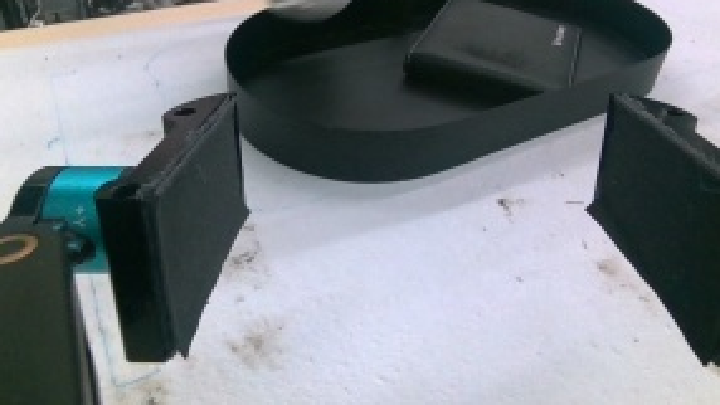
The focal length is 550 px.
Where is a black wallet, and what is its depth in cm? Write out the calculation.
Pixel: (489, 49)
Endpoints: (423, 35), (574, 63)
Size in pixels = sqrt((574 - 423)**2 + (63 - 35)**2) = 154 px
Real size ~ 9.7 cm
Distance from the camera = focal length * real size / size in pixels = 550 * 9.7 / 154 = 34.6 cm
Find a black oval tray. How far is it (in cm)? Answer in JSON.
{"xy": [378, 134], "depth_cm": 24.3}
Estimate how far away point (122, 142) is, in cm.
27.4
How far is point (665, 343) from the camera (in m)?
0.197
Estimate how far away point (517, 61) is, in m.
0.333
